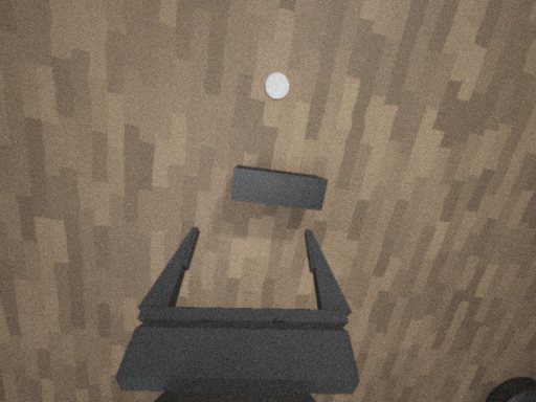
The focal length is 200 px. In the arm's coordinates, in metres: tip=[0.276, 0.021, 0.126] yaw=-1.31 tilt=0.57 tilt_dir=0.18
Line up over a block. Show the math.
Block: at (277, 187)
Spot straight below the gripper: (253, 203)
Gap right in the image ≈ 0.021 m
Gap up in the image ≈ 0.025 m
Image right, in the arm's axes = (cos(yaw), sin(yaw)) = (cos(-1.31), sin(-1.31)) = (0.258, -0.966)
Image up, in the arm's axes = (-sin(yaw), cos(yaw)) = (0.966, 0.258)
Move = gap right · image right + gap up · image up = 0.021 · (0.258, -0.966) + 0.025 · (0.966, 0.258) = (0.030, -0.014) m
Target = tip + move = (0.276, 0.021) + (0.030, -0.014) = (0.306, 0.007) m
Distance to move = √(0.030² + (-0.014)²) = 0.033 m
Already lined up (within 0.02 m)? 0.033 ≥ 0.02, so no
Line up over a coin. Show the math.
Coin: at (276, 86)
Spot straight below the gripper: (253, 203)
Gap right in the image ≈ 0.021 m
Gap up in the image ≈ 0.117 m
Image right, in the arm's axes = (cos(yaw), sin(yaw)) = (cos(-1.31), sin(-1.31)) = (0.258, -0.966)
Image up, in the arm's axes = (-sin(yaw), cos(yaw)) = (0.966, 0.258)
Move = gap right · image right + gap up · image up = 0.021 · (0.258, -0.966) + 0.117 · (0.966, 0.258) = (0.118, 0.010) m
Target = tip + move = (0.276, 0.021) + (0.118, 0.010) = (0.394, 0.031) m
Distance to move = √(0.118² + 0.010²) = 0.118 m
Already lined up (within 0.02 m)? 0.118 ≥ 0.02, so no
